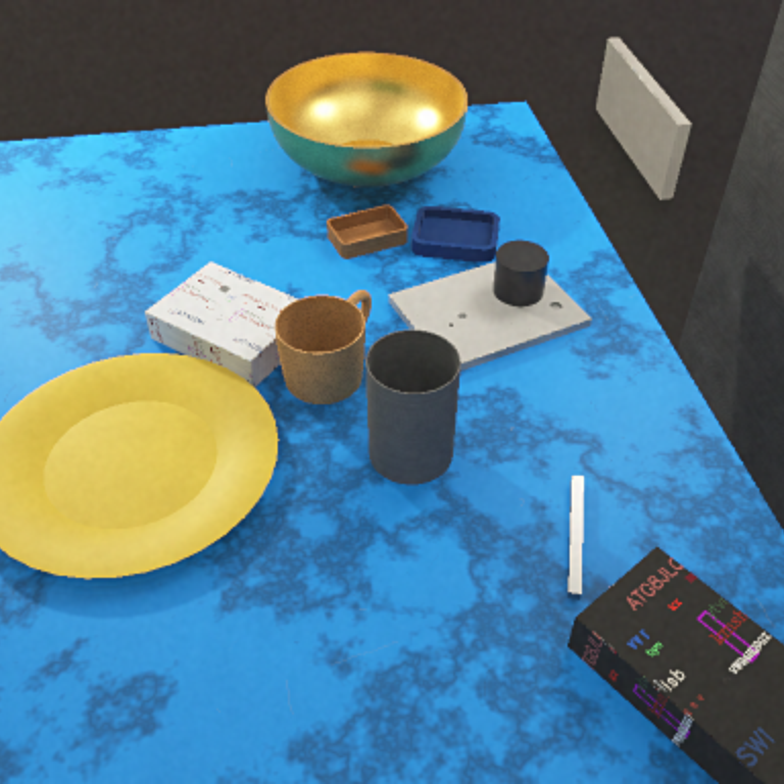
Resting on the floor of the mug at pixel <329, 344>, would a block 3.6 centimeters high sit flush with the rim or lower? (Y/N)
Y
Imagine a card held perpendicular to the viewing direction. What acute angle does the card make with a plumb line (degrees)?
About 45°
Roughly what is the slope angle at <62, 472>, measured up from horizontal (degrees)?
About 0°
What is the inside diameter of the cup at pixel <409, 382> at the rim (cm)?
About 7.0 centimeters
